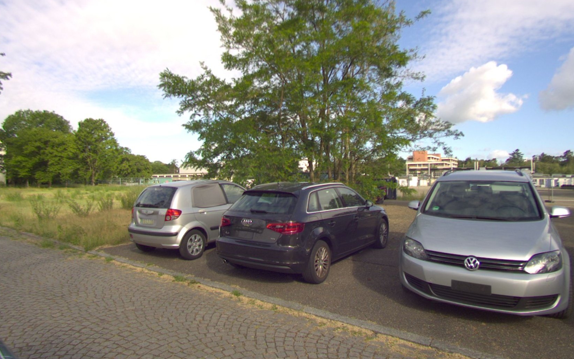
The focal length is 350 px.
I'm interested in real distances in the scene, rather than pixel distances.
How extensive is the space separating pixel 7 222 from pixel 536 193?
1502 cm

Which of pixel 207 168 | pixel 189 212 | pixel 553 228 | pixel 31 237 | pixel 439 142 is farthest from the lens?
pixel 439 142

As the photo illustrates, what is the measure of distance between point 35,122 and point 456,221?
92.0m

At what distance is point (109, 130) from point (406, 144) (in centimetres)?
5758

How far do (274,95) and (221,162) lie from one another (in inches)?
113

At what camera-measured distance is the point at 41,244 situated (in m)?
8.56

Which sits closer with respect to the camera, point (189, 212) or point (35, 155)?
point (189, 212)

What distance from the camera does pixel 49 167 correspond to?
6417cm

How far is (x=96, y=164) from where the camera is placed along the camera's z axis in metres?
51.8

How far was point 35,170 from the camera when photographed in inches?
2664

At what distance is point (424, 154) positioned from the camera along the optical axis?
1418 centimetres

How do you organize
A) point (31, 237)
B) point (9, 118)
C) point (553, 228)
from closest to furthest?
point (553, 228)
point (31, 237)
point (9, 118)

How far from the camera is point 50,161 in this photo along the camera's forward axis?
58416mm

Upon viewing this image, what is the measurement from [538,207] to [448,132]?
9.41 m

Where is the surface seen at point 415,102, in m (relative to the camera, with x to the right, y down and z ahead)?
(6.27, -3.68, 17.32)

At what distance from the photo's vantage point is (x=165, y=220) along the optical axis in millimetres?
6251

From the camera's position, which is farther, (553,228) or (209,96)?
(209,96)

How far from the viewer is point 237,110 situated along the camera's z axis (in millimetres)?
11931

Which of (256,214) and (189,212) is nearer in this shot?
(256,214)

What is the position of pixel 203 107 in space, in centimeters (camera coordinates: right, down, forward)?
(-268, -224, 1092)

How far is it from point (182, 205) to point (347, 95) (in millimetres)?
7325

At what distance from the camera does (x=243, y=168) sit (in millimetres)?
10591

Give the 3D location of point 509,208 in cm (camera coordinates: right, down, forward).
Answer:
(339, 43, 549)
